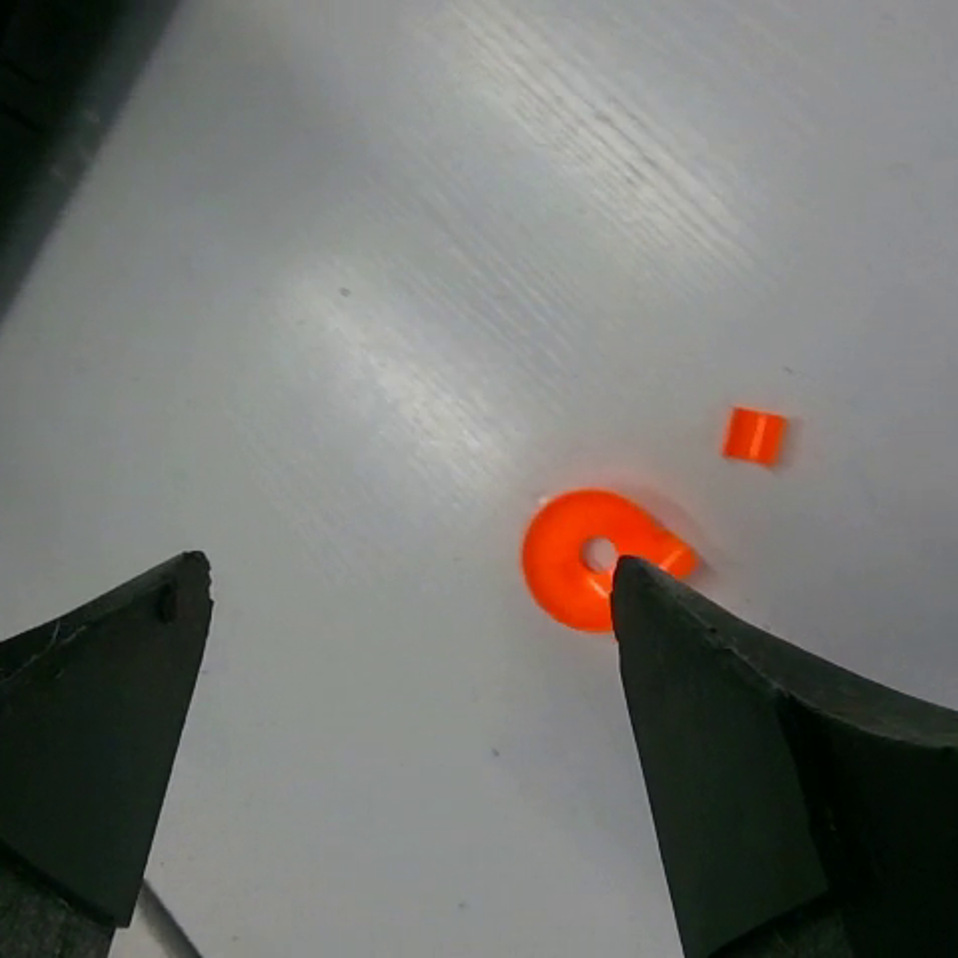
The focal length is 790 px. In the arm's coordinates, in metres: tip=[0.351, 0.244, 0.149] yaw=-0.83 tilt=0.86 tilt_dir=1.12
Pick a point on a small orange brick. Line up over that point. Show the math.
Small orange brick: at (753, 438)
Going straight down, the gripper lands at: (565, 498)
Gap right in the picture ≈ 0.056 m
Gap up in the picture ≈ 0.022 m
Picture right, in the arm's axes = (cos(yaw), sin(yaw)) = (cos(-0.83), sin(-0.83)) = (0.675, -0.738)
Picture up, in the arm's axes = (-sin(yaw), cos(yaw)) = (0.738, 0.675)
Move = gap right · picture right + gap up · picture up = 0.056 · (0.675, -0.738) + 0.022 · (0.738, 0.675) = (0.054, -0.026) m
New position = tip + move = (0.351, 0.244) + (0.054, -0.026) = (0.405, 0.218) m
Distance to move = √(0.054² + (-0.026)²) = 0.060 m
Lined up before moving (within 0.02 m)? 0.060 ≥ 0.02, so no
